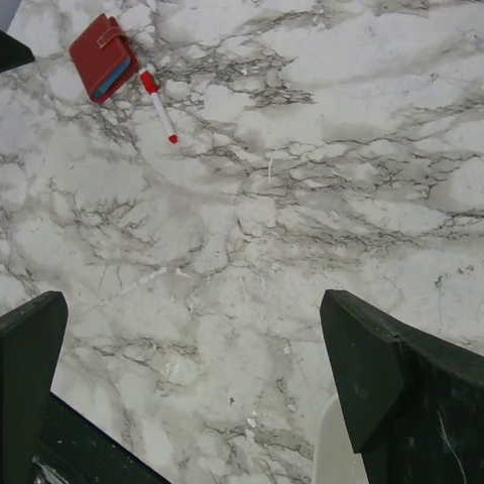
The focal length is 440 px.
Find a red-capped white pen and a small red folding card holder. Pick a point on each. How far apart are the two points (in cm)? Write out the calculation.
Red-capped white pen: at (149, 85), depth ≈ 50.5 cm
Small red folding card holder: at (102, 54), depth ≈ 53.6 cm
Gap in the image plane ≈ 8.0 cm
Depth gap = 53.6 − 50.5 = 3.1 cm
Straight-line distance = √(gap in the image plane² + depth gap²) = √(8.0² + 3.1²) = 8.6 cm
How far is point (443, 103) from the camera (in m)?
0.362
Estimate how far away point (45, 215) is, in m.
0.546
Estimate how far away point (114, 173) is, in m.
0.511
